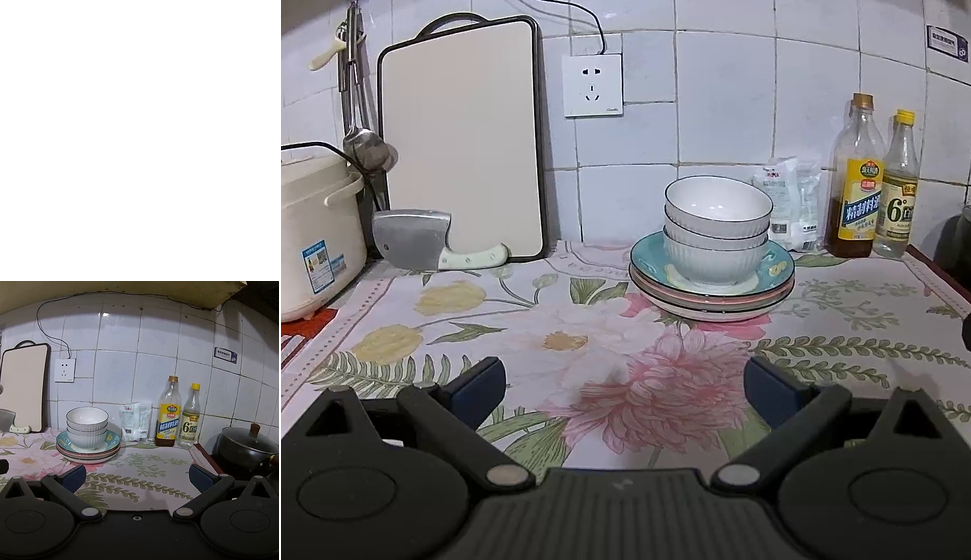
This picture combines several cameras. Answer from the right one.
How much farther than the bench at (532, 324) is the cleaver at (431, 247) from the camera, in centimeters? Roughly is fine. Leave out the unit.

13

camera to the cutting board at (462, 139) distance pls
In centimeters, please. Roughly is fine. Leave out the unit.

52

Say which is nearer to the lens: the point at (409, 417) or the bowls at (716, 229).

point at (409, 417)

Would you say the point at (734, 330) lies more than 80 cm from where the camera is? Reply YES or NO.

NO

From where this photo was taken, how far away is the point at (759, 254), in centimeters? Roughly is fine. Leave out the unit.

41

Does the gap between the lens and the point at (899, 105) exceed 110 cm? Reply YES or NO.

NO

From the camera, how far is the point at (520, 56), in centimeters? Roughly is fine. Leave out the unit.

48

